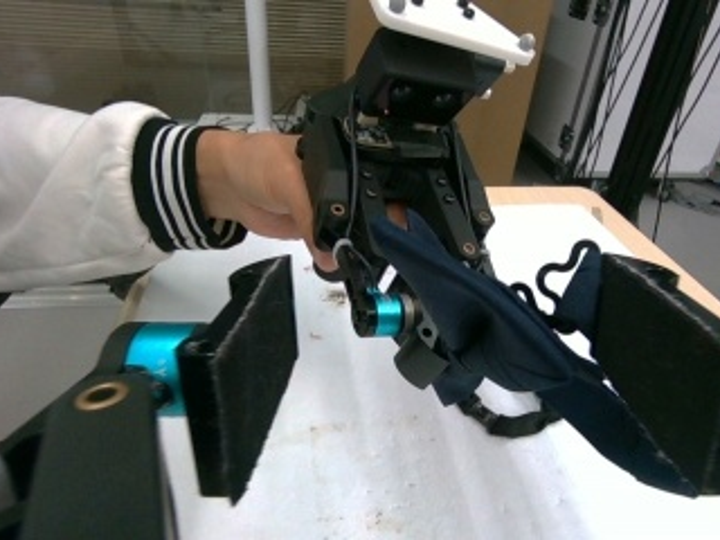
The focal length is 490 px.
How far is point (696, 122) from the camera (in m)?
2.17
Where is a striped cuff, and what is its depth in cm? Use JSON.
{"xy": [176, 221], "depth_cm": 29.5}
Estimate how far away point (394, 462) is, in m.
0.31
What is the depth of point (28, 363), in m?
1.23
